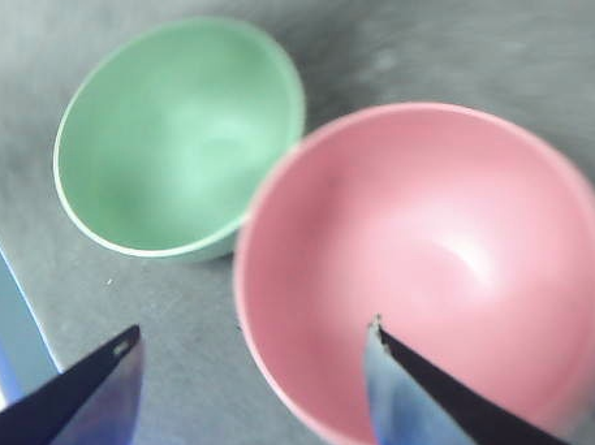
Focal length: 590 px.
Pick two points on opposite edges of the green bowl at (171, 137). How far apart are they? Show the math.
Physical size ≈ 15.2 cm
Opposite edges: (107, 247), (244, 24)
Size in the image = sqrt((244 - 107)^2 + (247 - 24)^2) = 262 px
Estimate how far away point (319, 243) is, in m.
0.313
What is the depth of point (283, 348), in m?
0.266
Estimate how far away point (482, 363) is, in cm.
27.4
